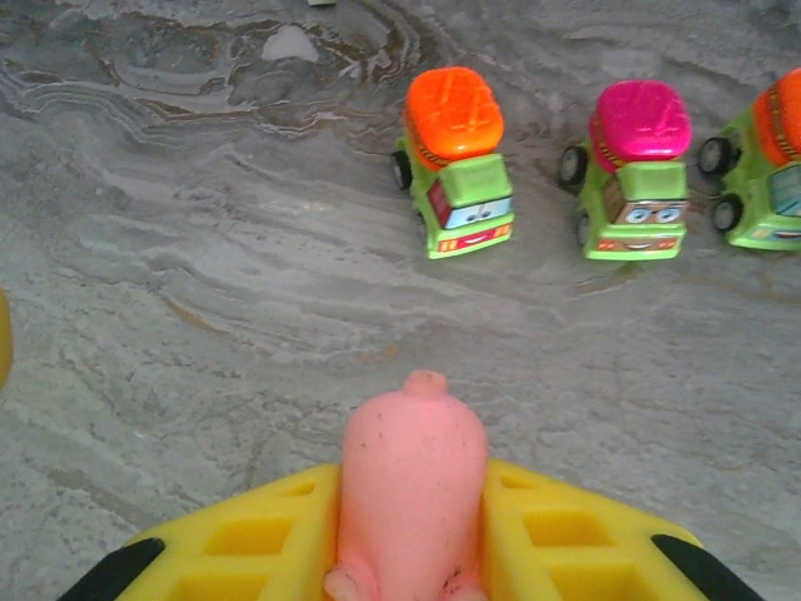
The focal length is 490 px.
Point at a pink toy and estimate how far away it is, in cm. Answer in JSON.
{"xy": [416, 457], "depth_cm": 7.4}
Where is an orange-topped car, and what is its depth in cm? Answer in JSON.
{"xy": [446, 162], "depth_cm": 14.2}
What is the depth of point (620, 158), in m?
0.143
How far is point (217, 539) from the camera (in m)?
0.068
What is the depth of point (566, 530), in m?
0.072
